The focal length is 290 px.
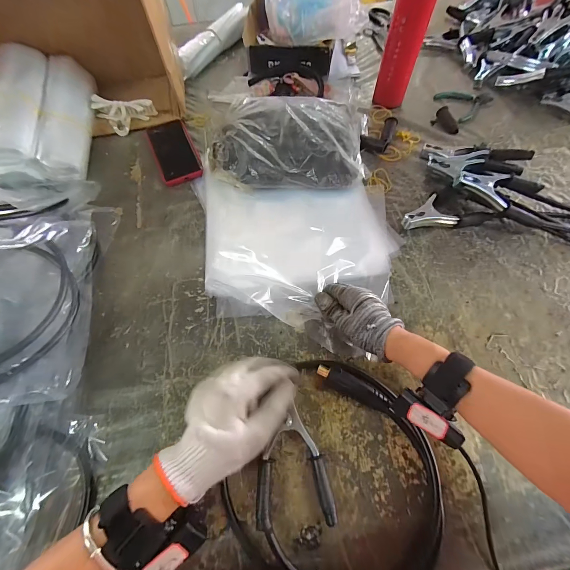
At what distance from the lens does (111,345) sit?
395 mm

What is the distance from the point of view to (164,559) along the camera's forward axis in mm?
251

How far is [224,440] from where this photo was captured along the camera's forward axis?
0.26 meters

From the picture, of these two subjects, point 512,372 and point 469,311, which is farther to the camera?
point 469,311

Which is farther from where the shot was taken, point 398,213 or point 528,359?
point 398,213

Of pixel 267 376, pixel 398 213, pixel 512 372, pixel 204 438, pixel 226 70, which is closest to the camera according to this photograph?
pixel 204 438

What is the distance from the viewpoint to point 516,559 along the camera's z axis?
290 mm

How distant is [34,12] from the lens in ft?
1.76

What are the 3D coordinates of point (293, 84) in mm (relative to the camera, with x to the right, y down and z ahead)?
(19, -441, 637)

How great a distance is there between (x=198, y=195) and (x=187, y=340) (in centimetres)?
26.4

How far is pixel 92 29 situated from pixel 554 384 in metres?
0.98

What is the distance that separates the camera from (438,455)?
332 millimetres

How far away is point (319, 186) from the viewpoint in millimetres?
494

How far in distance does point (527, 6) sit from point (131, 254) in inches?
46.17

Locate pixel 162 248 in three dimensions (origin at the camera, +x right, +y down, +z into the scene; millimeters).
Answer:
(-199, -60, 471)

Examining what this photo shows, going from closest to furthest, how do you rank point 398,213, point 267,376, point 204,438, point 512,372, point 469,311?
point 204,438, point 267,376, point 512,372, point 469,311, point 398,213

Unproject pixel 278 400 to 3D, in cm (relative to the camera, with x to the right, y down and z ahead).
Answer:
(-0.7, 11.4, 28.7)

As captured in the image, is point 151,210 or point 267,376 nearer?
point 267,376

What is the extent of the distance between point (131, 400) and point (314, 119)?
50.8 cm

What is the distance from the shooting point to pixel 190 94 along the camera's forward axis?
0.66 meters

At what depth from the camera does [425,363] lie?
29.7cm

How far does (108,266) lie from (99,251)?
1.28 inches

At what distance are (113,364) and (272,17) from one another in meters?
0.79
